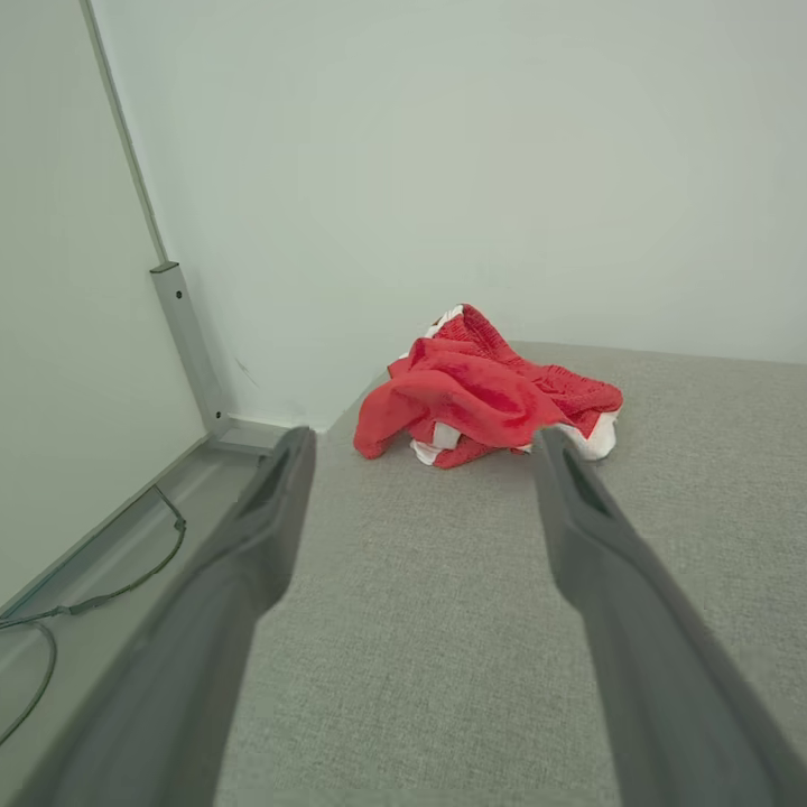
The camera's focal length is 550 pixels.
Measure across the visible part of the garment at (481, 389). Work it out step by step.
Actual span ≈ 16.4 cm
Edge pixels: (387, 378), (621, 407)
Span in the image = √((621 − 387)² + (407 − 378)²) = 236 px
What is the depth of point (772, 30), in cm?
48.4
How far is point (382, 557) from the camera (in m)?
0.32
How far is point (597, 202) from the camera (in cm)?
60.4
